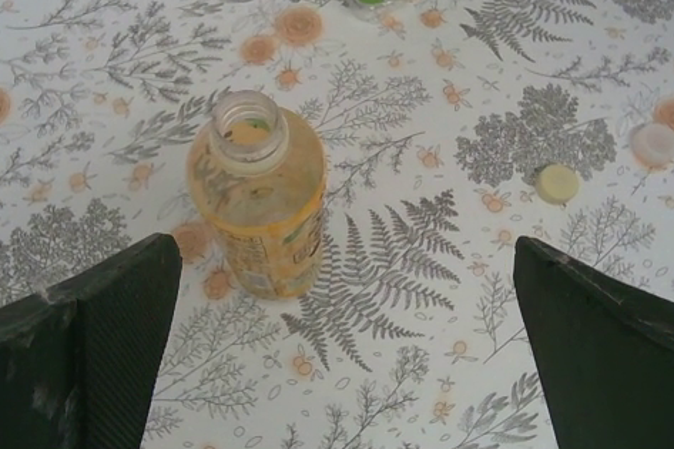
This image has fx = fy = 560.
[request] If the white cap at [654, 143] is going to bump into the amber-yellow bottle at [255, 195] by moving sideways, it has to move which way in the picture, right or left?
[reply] left
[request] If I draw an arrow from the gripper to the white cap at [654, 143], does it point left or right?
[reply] right
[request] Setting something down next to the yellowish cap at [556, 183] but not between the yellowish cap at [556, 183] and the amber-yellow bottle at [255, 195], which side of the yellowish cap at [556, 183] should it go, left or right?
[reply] right
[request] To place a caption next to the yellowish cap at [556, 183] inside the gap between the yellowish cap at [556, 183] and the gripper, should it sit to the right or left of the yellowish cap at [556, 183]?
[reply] left
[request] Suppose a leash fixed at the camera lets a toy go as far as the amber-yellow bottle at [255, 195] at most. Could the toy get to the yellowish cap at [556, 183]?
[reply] no
